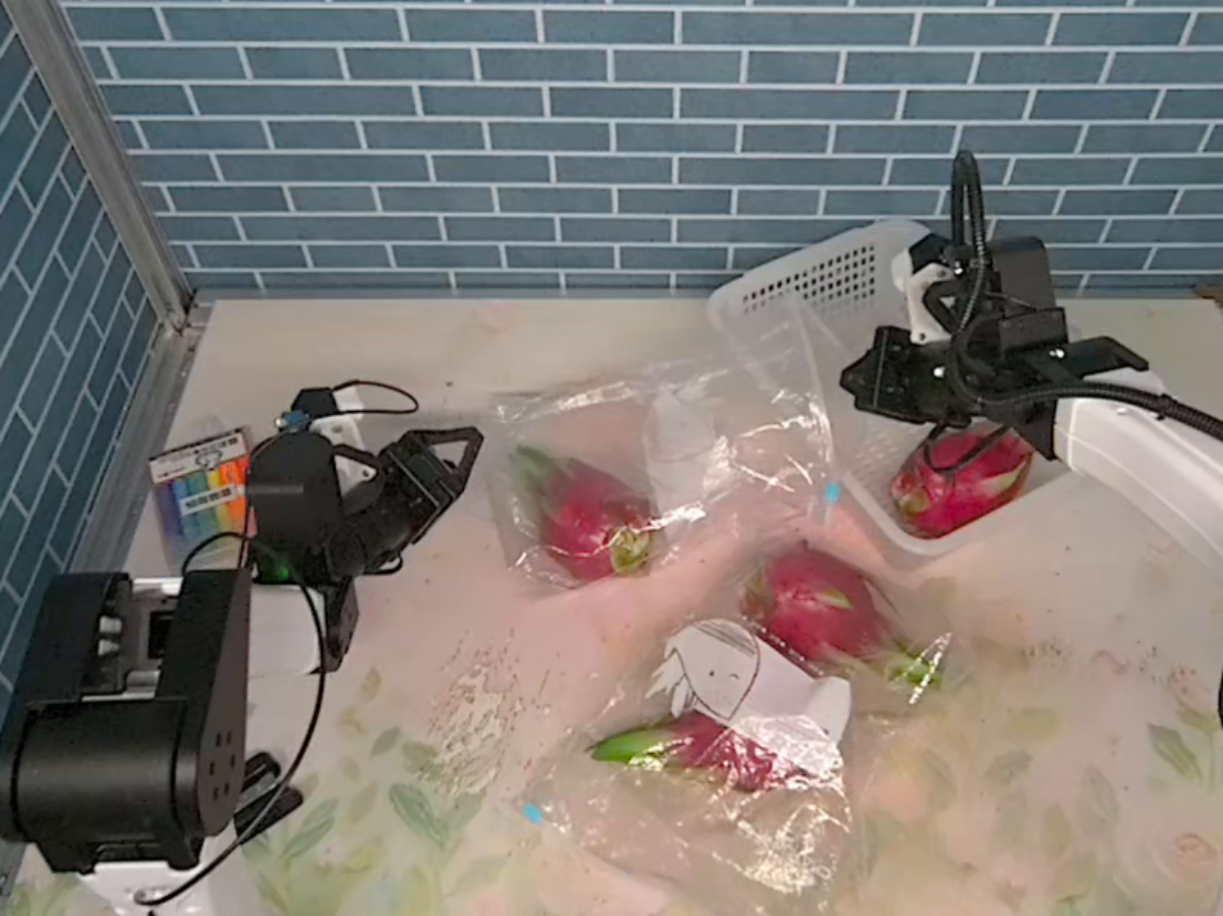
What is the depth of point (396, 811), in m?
0.879
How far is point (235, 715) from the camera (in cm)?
54.0
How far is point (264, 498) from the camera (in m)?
0.755
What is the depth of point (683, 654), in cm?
89.1
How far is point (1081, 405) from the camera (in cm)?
67.1
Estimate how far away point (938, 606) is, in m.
1.004
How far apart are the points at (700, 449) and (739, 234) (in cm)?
29.9
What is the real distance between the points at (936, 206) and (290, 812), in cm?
83.8
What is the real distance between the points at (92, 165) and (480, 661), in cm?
62.1
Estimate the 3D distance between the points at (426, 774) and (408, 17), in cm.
65.4
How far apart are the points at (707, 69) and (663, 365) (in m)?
0.281
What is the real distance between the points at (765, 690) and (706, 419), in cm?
27.3
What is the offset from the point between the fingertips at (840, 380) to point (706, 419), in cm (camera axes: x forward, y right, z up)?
7.3, -11.2, -3.4
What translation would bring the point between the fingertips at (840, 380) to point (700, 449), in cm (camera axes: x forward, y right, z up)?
5.7, -11.8, -6.1
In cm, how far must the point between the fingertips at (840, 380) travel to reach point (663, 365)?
16.3
